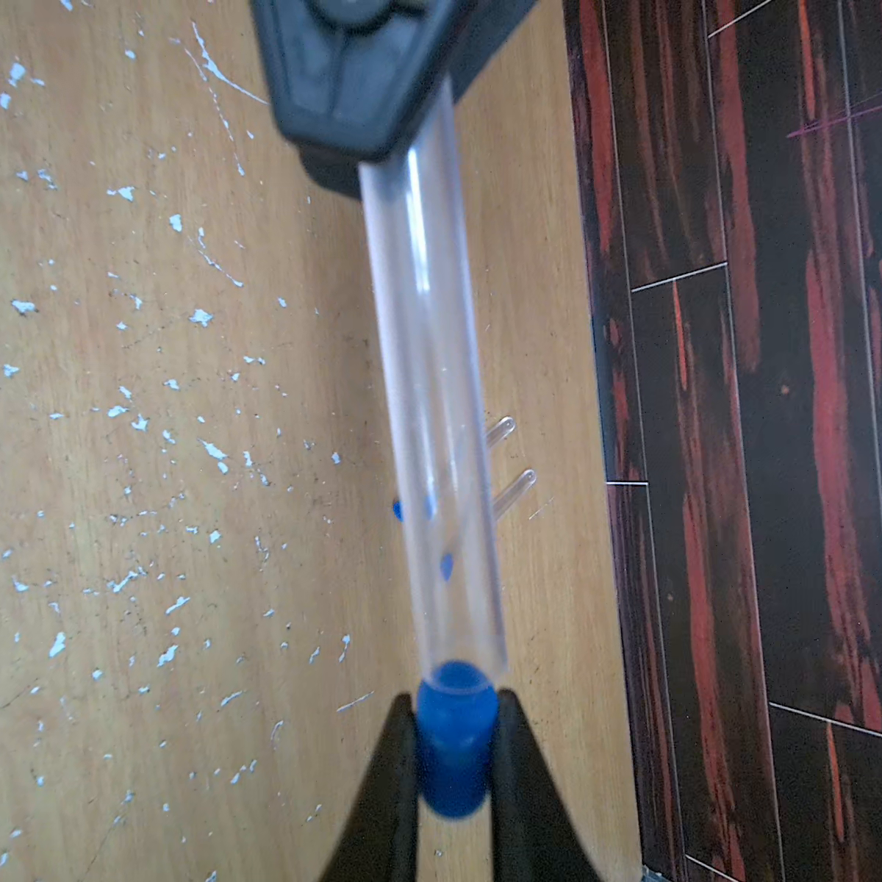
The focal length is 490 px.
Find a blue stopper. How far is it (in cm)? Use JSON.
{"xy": [457, 703], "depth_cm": 8.1}
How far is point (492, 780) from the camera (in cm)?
8.4
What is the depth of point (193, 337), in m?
0.287
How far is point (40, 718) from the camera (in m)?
0.228
